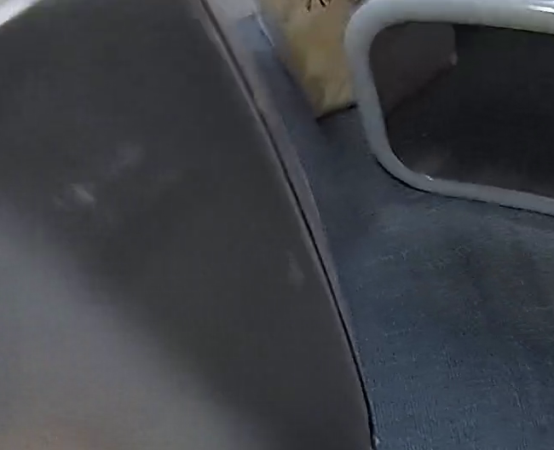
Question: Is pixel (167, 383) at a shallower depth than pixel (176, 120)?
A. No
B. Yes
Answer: A

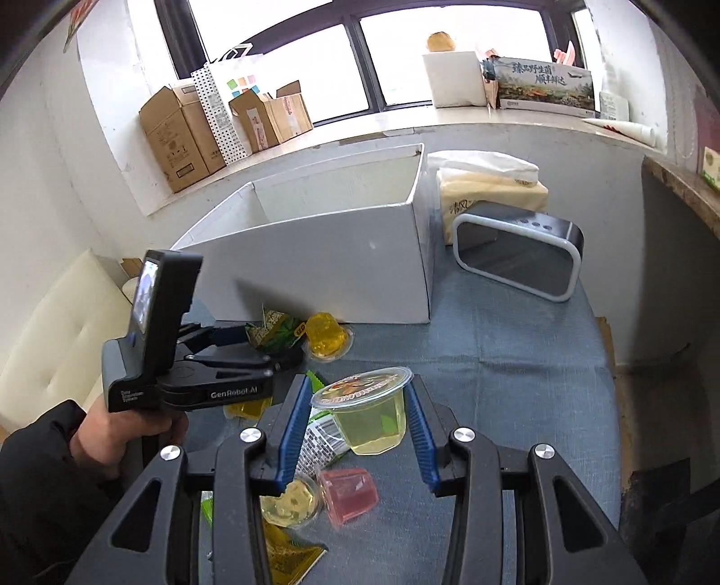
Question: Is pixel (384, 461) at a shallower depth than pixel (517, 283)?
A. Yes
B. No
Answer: A

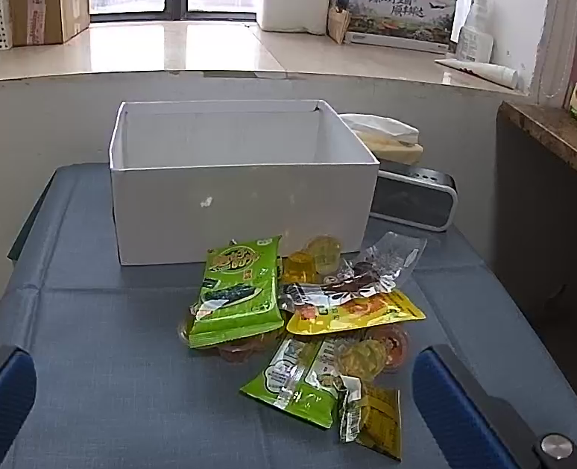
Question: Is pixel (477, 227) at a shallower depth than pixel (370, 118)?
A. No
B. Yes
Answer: A

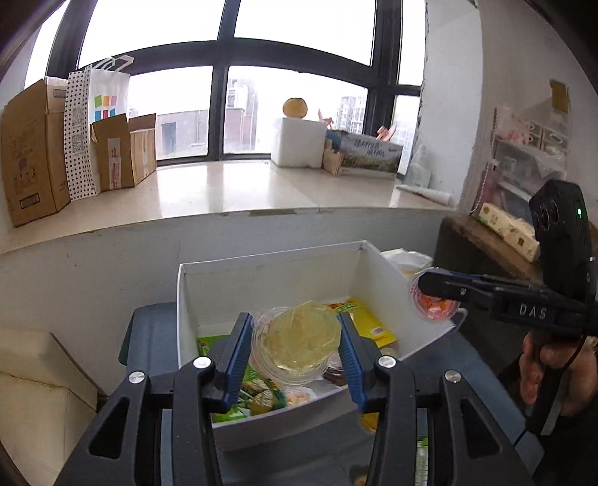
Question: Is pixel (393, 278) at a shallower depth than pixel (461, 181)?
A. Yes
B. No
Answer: A

